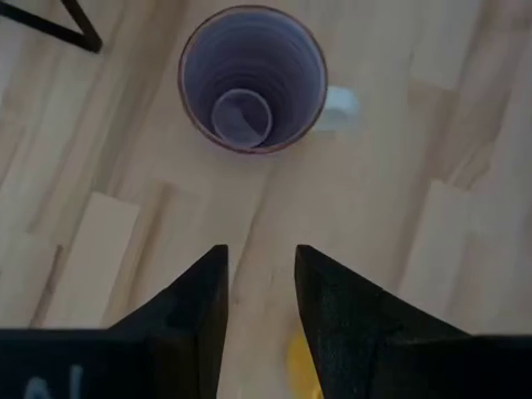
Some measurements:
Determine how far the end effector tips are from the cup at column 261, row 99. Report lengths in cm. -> 21.8
